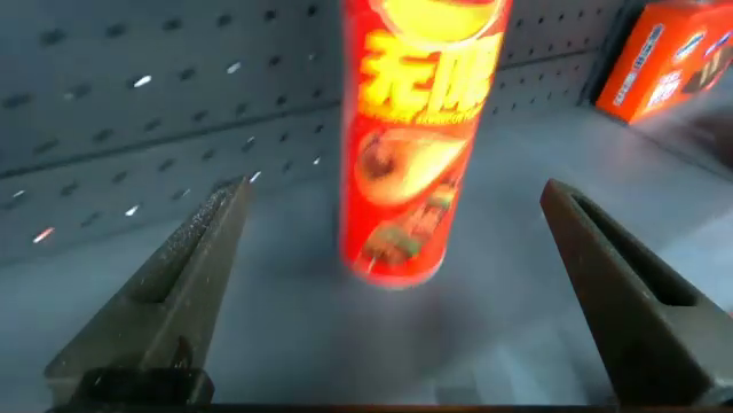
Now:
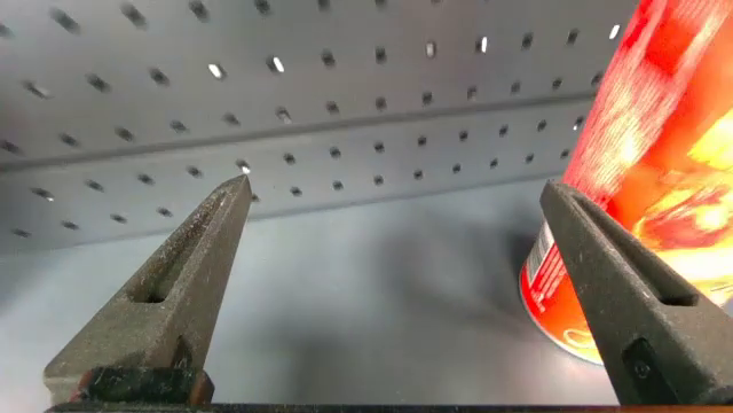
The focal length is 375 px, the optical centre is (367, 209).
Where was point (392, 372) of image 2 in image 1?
[285, 323]
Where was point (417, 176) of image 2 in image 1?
[287, 167]
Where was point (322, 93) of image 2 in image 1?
[187, 103]
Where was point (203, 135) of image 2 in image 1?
[74, 153]
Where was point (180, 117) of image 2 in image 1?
[46, 137]
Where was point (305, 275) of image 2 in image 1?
hidden
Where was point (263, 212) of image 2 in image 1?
[149, 219]
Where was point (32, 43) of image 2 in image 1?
out of view
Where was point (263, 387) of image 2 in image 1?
hidden
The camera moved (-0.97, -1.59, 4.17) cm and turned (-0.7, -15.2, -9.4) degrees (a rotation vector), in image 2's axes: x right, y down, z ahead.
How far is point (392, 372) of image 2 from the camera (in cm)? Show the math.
Same point in image 1: (285, 323)
Lens distortion: small
With the camera's turn undone = (285, 323) rotated by (0.7, 15.2, 9.4) degrees = (369, 308)
Disparity in y = 308 - 372 = -64 px
Pixels from centre = 308 - 209 = 99 px
Depth = (focal length * move down - pixels from centre * move ahead) / disparity = (375 * (-1.59) - 99 * 4.17) / (-64) = (-596.25 - 412.83) / (-64) = -1009.08 / (-64) = 15.8 cm
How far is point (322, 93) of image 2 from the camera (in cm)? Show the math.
Same point in image 1: (187, 103)
Lens distortion: small
With the camera's turn undone = (187, 103) rotated by (0.7, 15.2, 9.4) degrees = (315, 88)
Disparity in x = 315 - 322 = -7 px, too small to triangulate
Estimated depth ~ 18.3 cm
